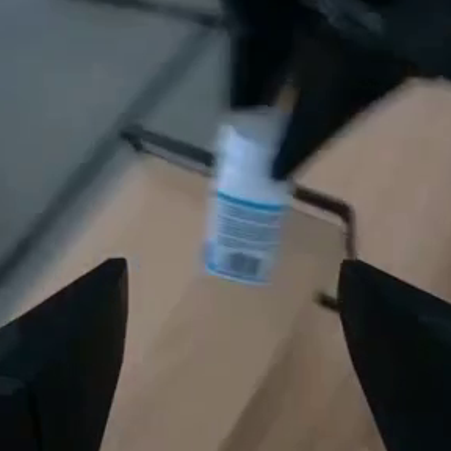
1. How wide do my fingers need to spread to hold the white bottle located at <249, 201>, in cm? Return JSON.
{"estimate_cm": 3.6}
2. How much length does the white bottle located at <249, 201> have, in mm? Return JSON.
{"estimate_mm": 89}
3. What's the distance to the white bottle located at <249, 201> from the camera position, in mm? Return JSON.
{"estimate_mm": 238}
